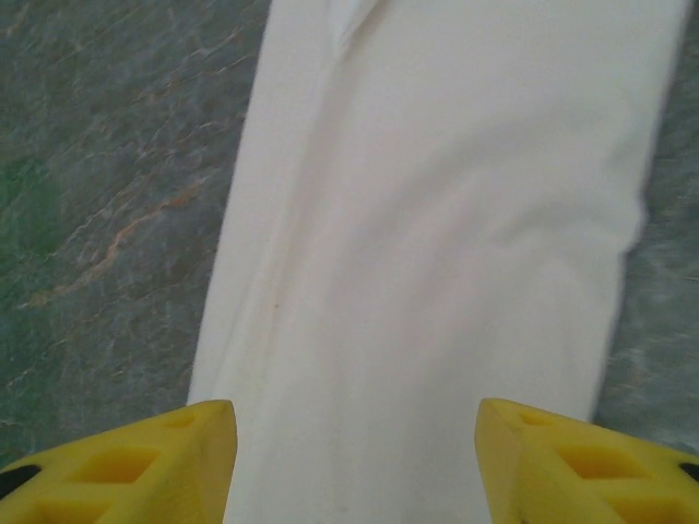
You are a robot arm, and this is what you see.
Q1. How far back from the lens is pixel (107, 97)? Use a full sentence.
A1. Along the camera's viewing axis, pixel (107, 97) is 31.7 centimeters out.

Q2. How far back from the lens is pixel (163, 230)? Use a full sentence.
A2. Along the camera's viewing axis, pixel (163, 230) is 26.6 centimeters out.

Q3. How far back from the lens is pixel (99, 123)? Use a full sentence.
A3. Along the camera's viewing axis, pixel (99, 123) is 31.4 centimeters out.

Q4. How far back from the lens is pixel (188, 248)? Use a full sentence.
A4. Along the camera's viewing axis, pixel (188, 248) is 25.4 centimeters out.

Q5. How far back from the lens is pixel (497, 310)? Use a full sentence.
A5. Along the camera's viewing axis, pixel (497, 310) is 17.9 centimeters out.

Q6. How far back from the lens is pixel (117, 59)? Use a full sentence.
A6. Along the camera's viewing axis, pixel (117, 59) is 32.2 centimeters out.

